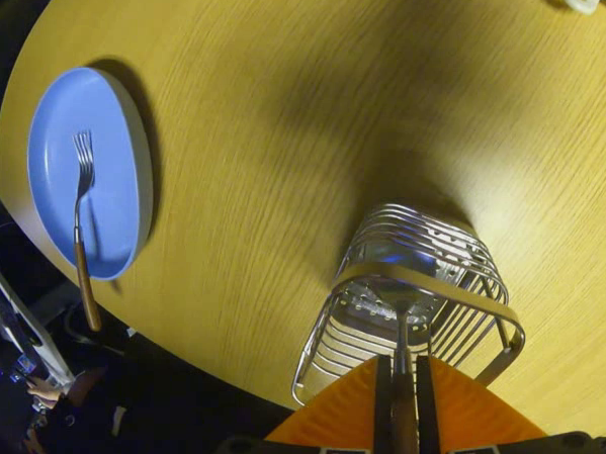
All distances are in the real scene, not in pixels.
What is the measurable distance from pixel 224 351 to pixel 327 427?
0.24m

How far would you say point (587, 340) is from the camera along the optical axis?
169mm

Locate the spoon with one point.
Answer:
(405, 424)

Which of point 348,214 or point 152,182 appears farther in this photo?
point 152,182

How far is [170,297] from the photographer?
0.941ft

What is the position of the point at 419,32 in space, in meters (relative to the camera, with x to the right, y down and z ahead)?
(0.053, -0.122, 0.143)

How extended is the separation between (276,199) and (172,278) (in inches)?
5.43

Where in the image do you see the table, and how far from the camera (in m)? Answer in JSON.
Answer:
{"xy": [376, 60], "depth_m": 0.157}

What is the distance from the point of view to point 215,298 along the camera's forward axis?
0.27 m

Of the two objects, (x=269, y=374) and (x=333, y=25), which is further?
(x=269, y=374)

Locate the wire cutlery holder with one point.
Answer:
(370, 312)

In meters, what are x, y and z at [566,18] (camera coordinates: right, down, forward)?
(0.130, -0.141, 0.104)

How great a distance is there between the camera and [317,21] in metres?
0.16

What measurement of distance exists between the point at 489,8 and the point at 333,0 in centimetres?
8.9

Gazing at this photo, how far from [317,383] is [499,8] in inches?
13.68

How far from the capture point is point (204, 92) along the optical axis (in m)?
0.20

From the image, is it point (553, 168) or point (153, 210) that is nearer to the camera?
point (553, 168)

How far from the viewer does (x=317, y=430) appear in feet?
0.27

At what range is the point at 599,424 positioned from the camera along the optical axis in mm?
198

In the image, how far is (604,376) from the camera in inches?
6.84

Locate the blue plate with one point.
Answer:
[53,161]
